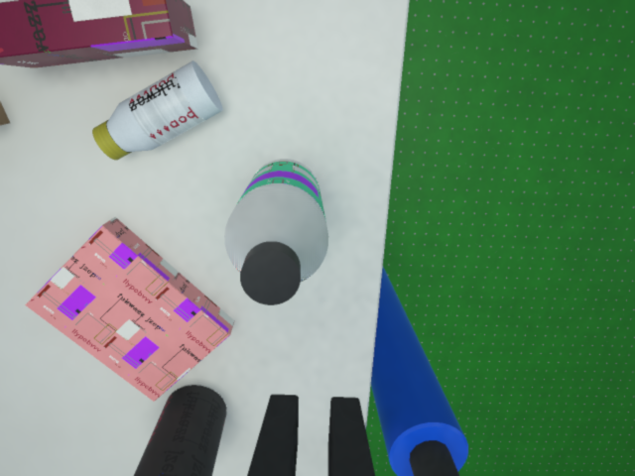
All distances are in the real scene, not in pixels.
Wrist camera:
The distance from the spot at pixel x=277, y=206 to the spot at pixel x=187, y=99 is 137 millimetres.
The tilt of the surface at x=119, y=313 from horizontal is 0°.
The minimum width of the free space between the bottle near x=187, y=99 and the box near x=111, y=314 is 58 millimetres.
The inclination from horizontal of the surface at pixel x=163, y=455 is 90°.
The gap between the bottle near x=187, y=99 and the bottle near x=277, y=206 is 56 millimetres.
